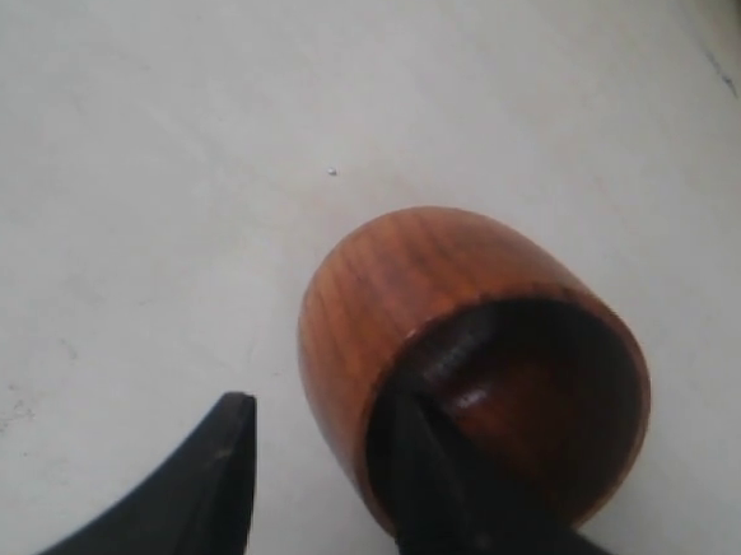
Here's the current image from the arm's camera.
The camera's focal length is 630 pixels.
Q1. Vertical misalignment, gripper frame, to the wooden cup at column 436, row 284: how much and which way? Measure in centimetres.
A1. Moving 2.4 cm up aligns it.

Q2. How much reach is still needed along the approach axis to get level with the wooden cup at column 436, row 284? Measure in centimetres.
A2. 1.8 cm.

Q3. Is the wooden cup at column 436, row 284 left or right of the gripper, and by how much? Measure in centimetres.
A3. 2.2 cm right, approximately.

